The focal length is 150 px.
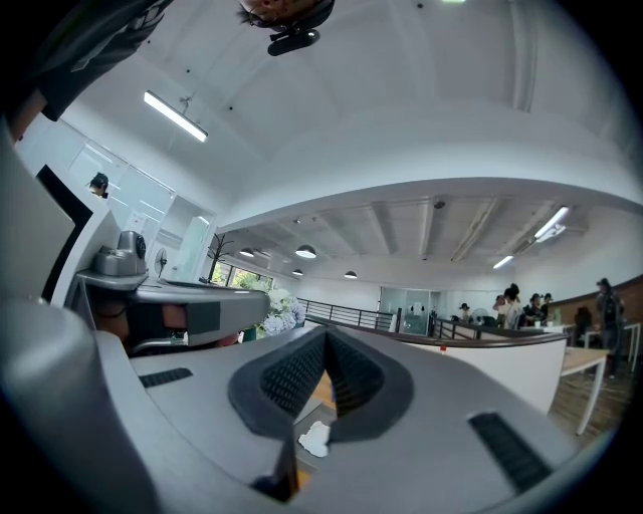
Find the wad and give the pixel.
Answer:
(313, 440)

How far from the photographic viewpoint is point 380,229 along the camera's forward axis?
462.5 centimetres

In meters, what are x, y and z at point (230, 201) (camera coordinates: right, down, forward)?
(-2.147, -1.232, 3.086)

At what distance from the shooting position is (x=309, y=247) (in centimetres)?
368.3

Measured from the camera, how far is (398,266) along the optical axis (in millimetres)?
6197

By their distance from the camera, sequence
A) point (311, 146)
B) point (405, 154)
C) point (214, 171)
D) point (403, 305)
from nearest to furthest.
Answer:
1. point (405, 154)
2. point (311, 146)
3. point (214, 171)
4. point (403, 305)

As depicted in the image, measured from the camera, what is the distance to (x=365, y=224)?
4.600m

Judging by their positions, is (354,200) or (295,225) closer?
(354,200)

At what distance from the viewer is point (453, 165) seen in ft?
2.965

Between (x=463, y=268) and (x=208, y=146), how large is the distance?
28.616 feet

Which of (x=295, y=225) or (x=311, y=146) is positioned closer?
(x=311, y=146)

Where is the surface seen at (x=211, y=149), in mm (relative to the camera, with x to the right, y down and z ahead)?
(-2294, -2162, 2313)

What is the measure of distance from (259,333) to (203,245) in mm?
3308

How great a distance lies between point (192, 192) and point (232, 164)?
3.474ft

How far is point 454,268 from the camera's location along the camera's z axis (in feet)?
16.316

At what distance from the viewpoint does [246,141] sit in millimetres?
2260

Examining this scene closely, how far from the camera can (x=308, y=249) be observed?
3.629m

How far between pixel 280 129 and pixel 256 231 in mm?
5001
